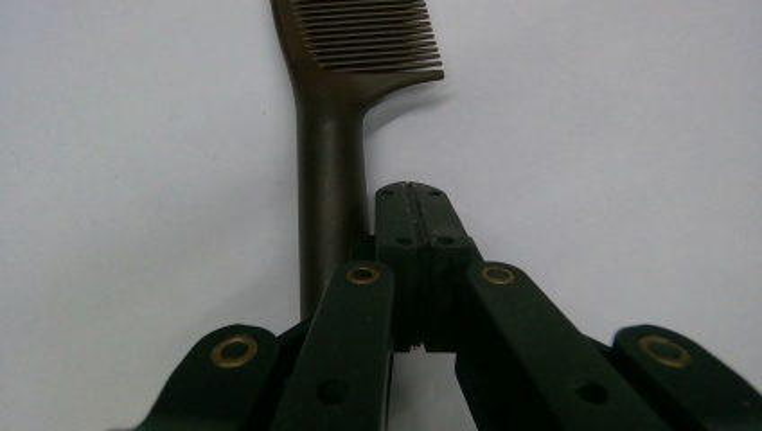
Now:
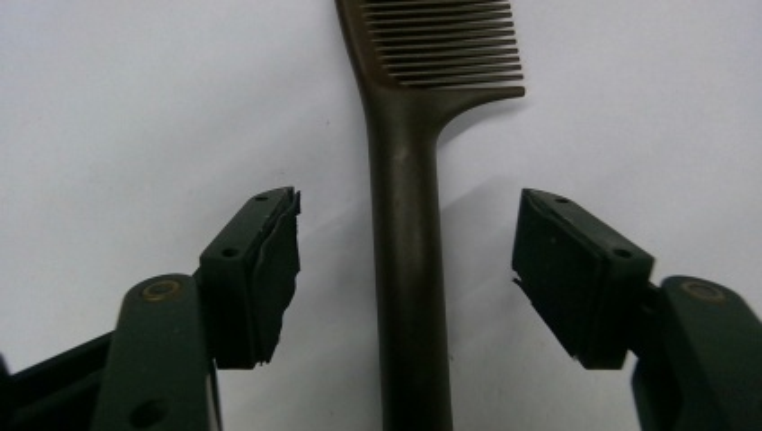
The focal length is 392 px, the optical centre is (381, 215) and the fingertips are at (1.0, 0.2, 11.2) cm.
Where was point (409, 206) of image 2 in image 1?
[334, 171]
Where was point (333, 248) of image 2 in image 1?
[261, 231]
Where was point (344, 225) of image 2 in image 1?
[273, 208]
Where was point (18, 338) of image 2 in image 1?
out of view
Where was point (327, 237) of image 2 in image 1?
[256, 221]
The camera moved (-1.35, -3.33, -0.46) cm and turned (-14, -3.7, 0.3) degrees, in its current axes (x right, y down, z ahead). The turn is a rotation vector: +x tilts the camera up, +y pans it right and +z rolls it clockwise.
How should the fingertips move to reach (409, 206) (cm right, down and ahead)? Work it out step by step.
Same point in image 1: (334, 171)
Lens distortion: small
With the camera's turn undone = (334, 171) rotated by (14, 3.7, -0.3) degrees = (357, 70)
Shift in y = 70 - 206 = -136 px
Pixels from centre = 70 - 215 = -145 px
Depth = (focal length * move down - pixels from centre * move ahead) / shift = (392 * (-3.33) - (-145) * (-0.46)) / (-136) = (-1305.36 - 66.7) / (-136) = -1372.06 / (-136) = 10.1 cm
Right of the camera = (x - centre x) * depth / focal length = (409 - 381) * 10.1 / 392 = 0.7 cm
Down from the camera = (y - centre y) * depth / focal length = (206 - 215) * 10.1 / 392 = -0.2 cm
From the fingertips = (right, down, depth) - fingertips = (0.7, -0.2, 10.1) - (1.0, 0.2, 11.2) = (-0.3, -0.4, -1.1) cm
Would closing now pinch that exact spot? yes
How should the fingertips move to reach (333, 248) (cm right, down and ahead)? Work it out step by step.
Same point in image 1: (261, 231)
Lens distortion: small
With the camera's turn undone = (261, 231) rotated by (14, 3.7, -0.3) degrees = (286, 135)
Shift in y = 135 - 248 = -113 px
Pixels from centre = 135 - 215 = -80 px
Depth = (focal length * move down - pixels from centre * move ahead) / shift = (392 * (-3.33) - (-80) * (-0.46)) / (-113) = (-1305.36 - 36.8) / (-113) = -1342.16 / (-113) = 11.9 cm
Right of the camera = (x - centre x) * depth / focal length = (333 - 381) * 11.9 / 392 = -1.5 cm
Down from the camera = (y - centre y) * depth / focal length = (248 - 215) * 11.9 / 392 = 1.0 cm
From the fingertips = (right, down, depth) - fingertips = (-1.5, 1.0, 11.9) - (1.0, 0.2, 11.2) = (-2.5, 0.8, 0.7) cm
Would closing now pinch that exact spot? maybe
